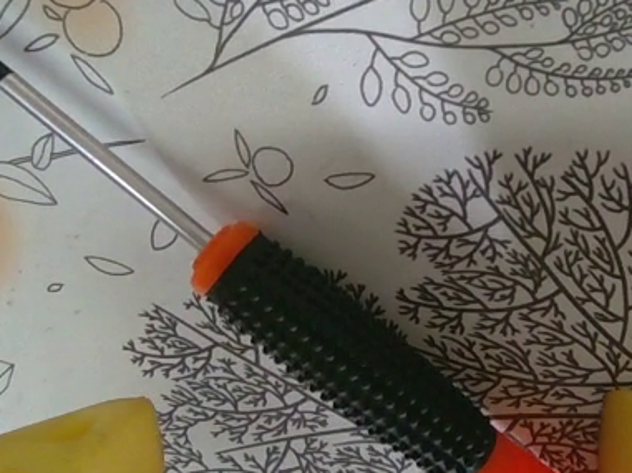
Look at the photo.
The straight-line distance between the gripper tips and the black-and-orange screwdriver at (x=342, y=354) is 1.8 cm.
